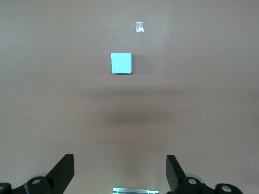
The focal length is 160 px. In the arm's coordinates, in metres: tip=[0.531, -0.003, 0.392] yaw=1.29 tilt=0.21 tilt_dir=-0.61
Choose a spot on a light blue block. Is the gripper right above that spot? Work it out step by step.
Light blue block: pixel (122, 64)
Where the gripper would land: (135, 83)
Error right in the image: about -0.039 m
Error up in the image: about 0.072 m
Image right, in the arm's axes = (cos(yaw), sin(yaw)) = (cos(1.29), sin(1.29)) = (0.277, 0.961)
Image up, in the arm's axes = (-sin(yaw), cos(yaw)) = (-0.961, 0.277)
Move = error right * image right + error up * image up = -0.039 * (0.277, 0.961) + 0.072 * (-0.961, 0.277) = (-0.080, -0.018) m
Goal = tip + move = (0.531, -0.003) + (-0.080, -0.018) = (0.451, -0.021) m
Distance to move = sqrt((-0.080)^2 + (-0.018)^2) = 0.082 m
Lined up (within 0.02 m)? 0.082 >= 0.02, so no
